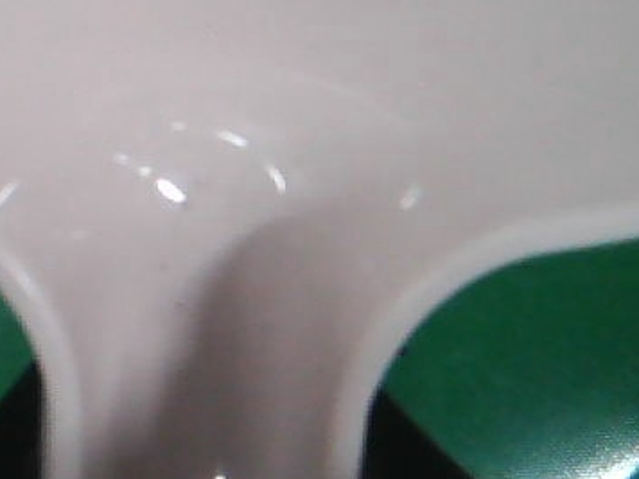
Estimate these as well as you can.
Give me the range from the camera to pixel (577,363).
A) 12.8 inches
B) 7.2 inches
B) 7.2 inches
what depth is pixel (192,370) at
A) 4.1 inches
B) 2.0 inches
A) 4.1 inches
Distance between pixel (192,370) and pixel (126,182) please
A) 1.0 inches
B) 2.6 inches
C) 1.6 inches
A) 1.0 inches
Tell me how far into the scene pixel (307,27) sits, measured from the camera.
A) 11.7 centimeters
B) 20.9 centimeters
A) 11.7 centimeters
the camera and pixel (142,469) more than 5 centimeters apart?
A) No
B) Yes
B) Yes
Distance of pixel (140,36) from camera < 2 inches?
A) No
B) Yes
A) No
